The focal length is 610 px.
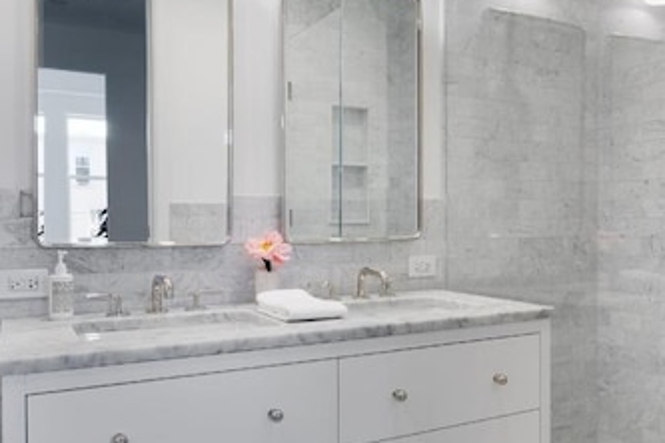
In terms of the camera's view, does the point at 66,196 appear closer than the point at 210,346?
No

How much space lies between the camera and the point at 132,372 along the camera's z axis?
1395 millimetres

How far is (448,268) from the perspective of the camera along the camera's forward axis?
8.40 ft

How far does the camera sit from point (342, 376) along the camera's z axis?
1.64 meters

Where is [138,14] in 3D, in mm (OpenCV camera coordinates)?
(-624, -662, 2022)

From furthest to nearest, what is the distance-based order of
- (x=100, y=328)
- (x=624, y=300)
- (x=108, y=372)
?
(x=624, y=300), (x=100, y=328), (x=108, y=372)

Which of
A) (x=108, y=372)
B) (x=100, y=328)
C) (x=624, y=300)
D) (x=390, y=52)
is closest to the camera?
(x=108, y=372)

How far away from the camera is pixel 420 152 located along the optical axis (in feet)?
8.29

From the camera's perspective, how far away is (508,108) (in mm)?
2498

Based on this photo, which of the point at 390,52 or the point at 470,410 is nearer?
the point at 470,410

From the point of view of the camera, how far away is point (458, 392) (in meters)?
1.82

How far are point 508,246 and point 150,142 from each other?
142 cm

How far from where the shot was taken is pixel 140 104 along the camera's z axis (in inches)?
79.0

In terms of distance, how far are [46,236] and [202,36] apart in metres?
0.82

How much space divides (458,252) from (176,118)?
1.25 m

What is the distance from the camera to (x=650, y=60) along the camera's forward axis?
2.01m

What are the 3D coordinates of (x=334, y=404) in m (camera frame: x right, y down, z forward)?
(0.01, 0.50, 1.63)

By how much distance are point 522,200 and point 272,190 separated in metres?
1.01

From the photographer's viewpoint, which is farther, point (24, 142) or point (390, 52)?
point (390, 52)

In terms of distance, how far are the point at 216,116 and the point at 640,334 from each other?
1614 mm

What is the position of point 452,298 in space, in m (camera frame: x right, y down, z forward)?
(0.46, 0.30, 2.31)

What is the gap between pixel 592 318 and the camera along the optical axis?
2.19 m

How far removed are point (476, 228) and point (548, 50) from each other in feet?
2.45
